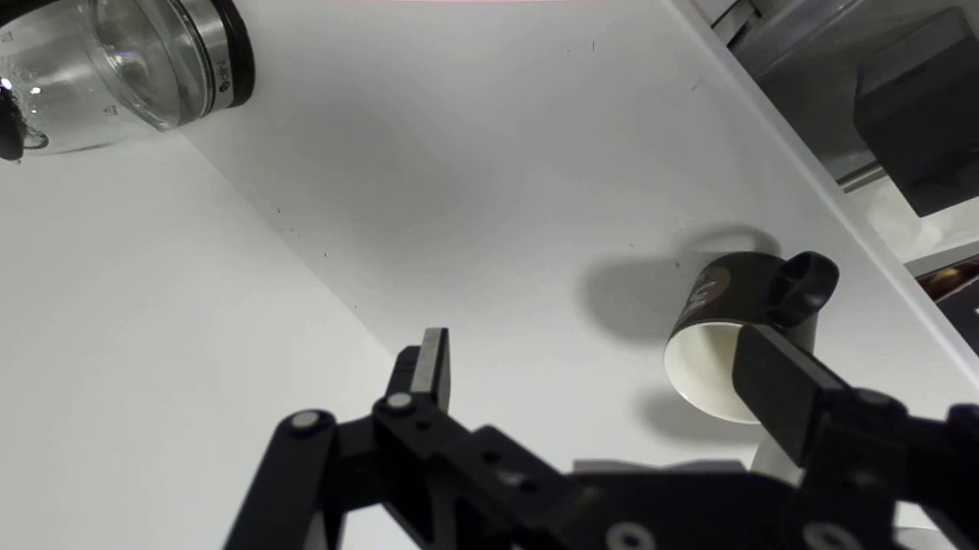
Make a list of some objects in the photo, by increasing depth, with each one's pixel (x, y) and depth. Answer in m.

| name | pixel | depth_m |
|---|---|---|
| black box | [916, 107] | 0.338 |
| black mug | [736, 289] | 0.351 |

